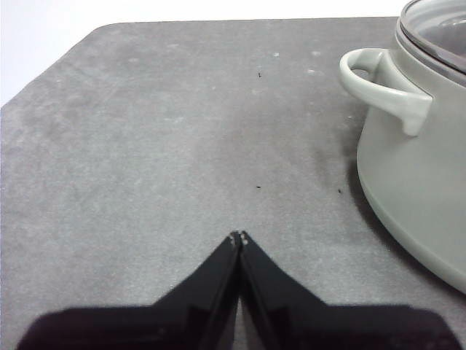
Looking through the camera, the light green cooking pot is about 20.2 centimetres away.
